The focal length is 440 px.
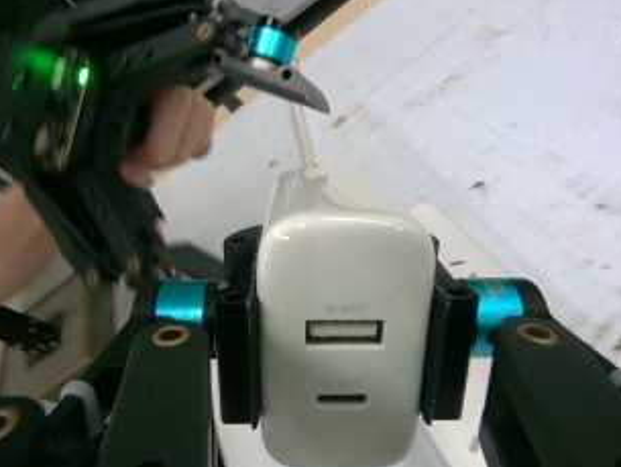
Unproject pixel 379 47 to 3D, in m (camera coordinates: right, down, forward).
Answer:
(0.073, -0.198, 0.479)

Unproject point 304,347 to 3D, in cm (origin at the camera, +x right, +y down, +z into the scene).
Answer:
(-0.1, 2.0, 7.9)

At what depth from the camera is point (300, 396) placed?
82mm

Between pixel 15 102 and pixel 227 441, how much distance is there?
248mm

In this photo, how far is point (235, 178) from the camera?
18.46 inches

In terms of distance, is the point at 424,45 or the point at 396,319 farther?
the point at 424,45

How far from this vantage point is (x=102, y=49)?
6.61 inches

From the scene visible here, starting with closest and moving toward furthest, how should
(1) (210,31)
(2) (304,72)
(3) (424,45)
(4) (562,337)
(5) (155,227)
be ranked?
(4) (562,337)
(1) (210,31)
(5) (155,227)
(3) (424,45)
(2) (304,72)

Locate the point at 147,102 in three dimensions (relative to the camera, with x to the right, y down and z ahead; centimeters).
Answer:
(-7.2, -5.8, 19.1)

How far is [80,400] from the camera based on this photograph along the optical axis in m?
0.064

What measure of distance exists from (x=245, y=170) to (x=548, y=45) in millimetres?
292

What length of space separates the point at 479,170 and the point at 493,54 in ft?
0.423

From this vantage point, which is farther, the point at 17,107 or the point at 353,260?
the point at 17,107

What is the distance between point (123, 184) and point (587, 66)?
0.344 m

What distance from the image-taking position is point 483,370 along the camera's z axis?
0.233 meters

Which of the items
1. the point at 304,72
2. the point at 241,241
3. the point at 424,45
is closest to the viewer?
the point at 241,241

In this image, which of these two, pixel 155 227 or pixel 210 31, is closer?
pixel 210 31

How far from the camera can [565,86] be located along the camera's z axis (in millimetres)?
340

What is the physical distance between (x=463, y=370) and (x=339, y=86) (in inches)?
17.05

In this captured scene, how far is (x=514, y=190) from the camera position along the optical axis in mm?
312

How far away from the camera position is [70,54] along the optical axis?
16.4 centimetres

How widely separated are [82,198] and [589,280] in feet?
0.875

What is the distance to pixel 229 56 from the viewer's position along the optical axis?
0.160 metres
